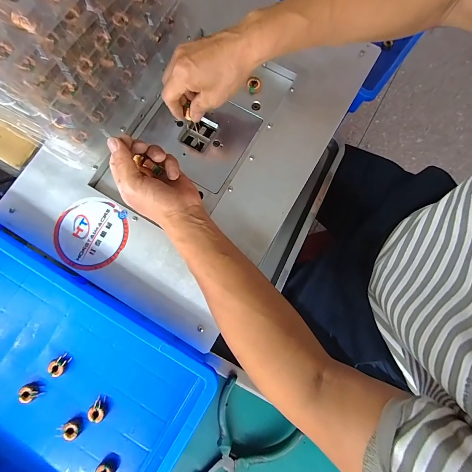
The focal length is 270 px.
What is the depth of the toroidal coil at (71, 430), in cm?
35.1
